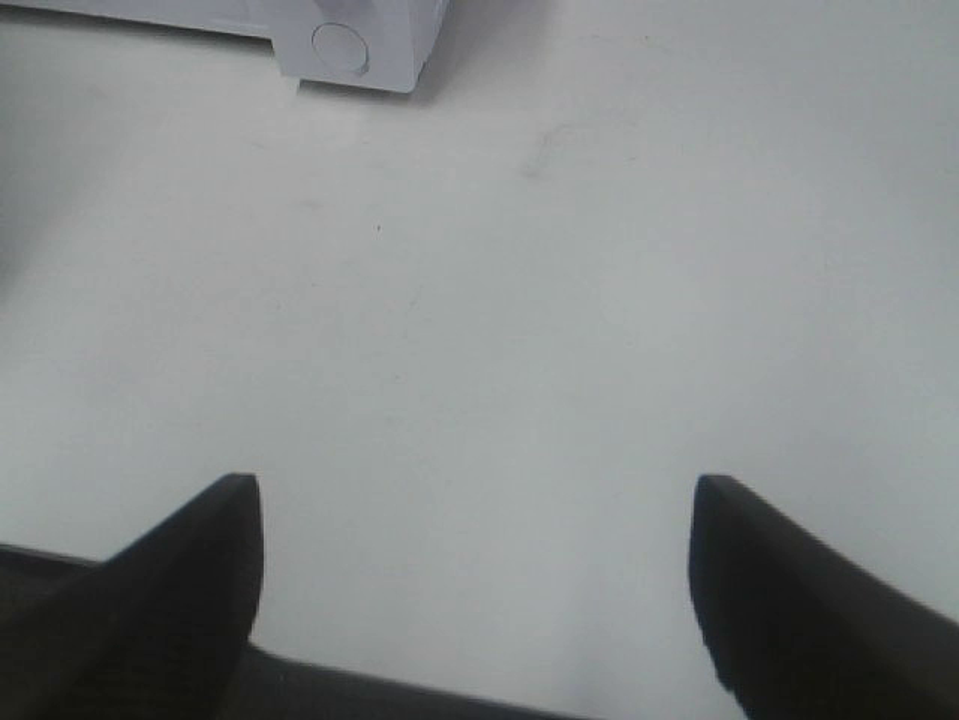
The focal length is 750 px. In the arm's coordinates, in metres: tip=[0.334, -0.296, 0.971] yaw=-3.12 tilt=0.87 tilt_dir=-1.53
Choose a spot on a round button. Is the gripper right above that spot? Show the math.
Round button: at (340, 48)
Going straight down, the gripper lands at: (474, 668)
Offset right in the image ≈ -0.084 m
Offset up in the image ≈ 0.354 m
Image right, in the arm's axes = (cos(yaw), sin(yaw)) = (cos(-3.12), sin(-3.12)) = (-1.000, -0.022)
Image up, in the arm's axes = (-sin(yaw), cos(yaw)) = (0.022, -1.000)
Move = offset right × image right + offset up × image up = -0.084 × (-1.000, -0.022) + 0.354 × (0.022, -1.000) = (0.092, -0.352) m
Goal = tip + move = (0.334, -0.296) + (0.092, -0.352) = (0.426, -0.648) m
Distance to move = √(0.092² + (-0.352)²) = 0.364 m
Lined up (within 0.02 m)? 0.364 ≥ 0.02, so no
